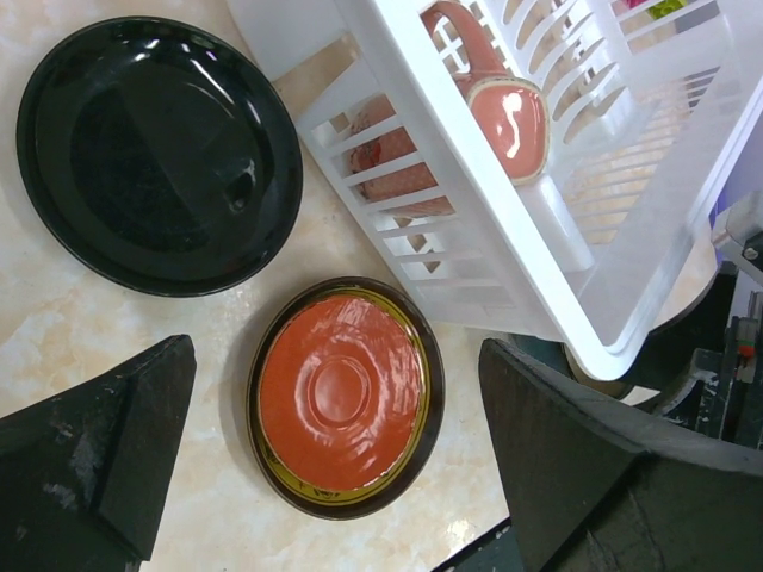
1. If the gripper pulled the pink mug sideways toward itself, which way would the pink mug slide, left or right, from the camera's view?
Left
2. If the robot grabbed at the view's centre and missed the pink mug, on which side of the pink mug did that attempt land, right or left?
Left
